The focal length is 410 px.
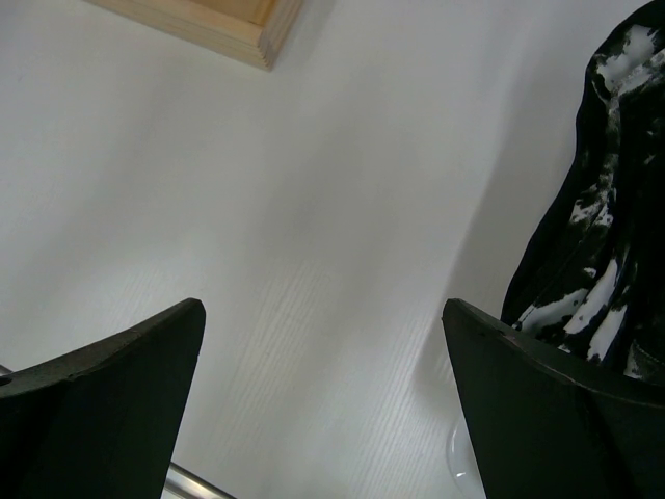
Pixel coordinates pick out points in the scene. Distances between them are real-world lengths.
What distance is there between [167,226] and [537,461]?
0.389m

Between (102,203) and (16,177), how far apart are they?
0.104m

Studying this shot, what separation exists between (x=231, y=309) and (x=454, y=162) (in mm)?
256

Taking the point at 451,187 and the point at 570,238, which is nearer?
the point at 570,238

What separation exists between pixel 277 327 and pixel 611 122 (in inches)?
11.89

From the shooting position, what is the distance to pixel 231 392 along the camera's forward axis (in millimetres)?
382

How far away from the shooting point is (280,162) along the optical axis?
15.85 inches

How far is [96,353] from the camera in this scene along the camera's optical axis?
3.63 inches

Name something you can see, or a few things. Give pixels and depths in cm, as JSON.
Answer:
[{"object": "black-and-white speckled cloth", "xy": [603, 208], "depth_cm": 24.1}]

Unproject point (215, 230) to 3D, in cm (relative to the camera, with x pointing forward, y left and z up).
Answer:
(40.1, 11.5, 2.2)

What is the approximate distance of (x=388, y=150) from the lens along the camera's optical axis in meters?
0.394

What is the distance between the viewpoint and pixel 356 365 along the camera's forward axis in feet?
1.230

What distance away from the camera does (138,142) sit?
1.373ft

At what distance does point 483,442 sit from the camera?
0.113m

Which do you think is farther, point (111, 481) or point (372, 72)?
point (372, 72)

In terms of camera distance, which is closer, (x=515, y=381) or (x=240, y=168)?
(x=515, y=381)

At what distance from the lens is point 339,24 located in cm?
41.3

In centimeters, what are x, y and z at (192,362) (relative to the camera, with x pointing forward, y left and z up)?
(14.0, 4.8, -3.8)
